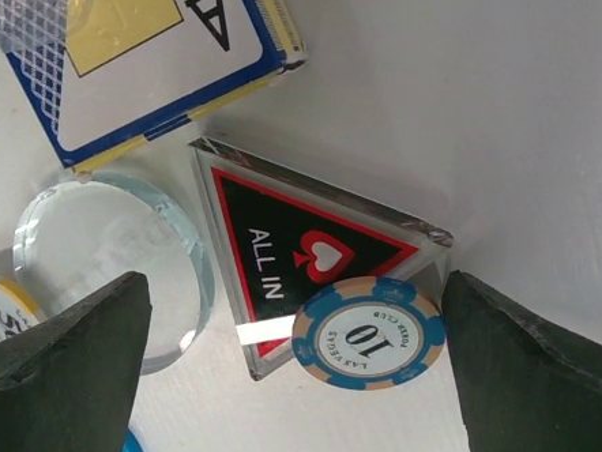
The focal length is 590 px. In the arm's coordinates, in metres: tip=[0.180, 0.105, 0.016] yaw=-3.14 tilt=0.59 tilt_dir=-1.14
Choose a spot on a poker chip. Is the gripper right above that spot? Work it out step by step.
Poker chip: at (368, 341)
Going straight down, the gripper lands at: (302, 272)
Offset right in the image ~ 0.019 m
Offset up in the image ~ -0.014 m
Image right, in the arm's axes = (cos(yaw), sin(yaw)) = (cos(-3.14), sin(-3.14)) = (-1.000, -0.002)
Image up, in the arm's axes = (-sin(yaw), cos(yaw)) = (0.002, -1.000)
Move = offset right * image right + offset up * image up = 0.019 * (-1.000, -0.002) + (-0.014) * (0.002, -1.000) = (-0.019, 0.014) m
Goal = tip + move = (0.180, 0.105) + (-0.019, 0.014) = (0.161, 0.119) m
Length of the move = sqrt((-0.019)**2 + 0.014**2) = 0.024 m
Lined up (within 0.02 m)? 0.024 >= 0.02, so no
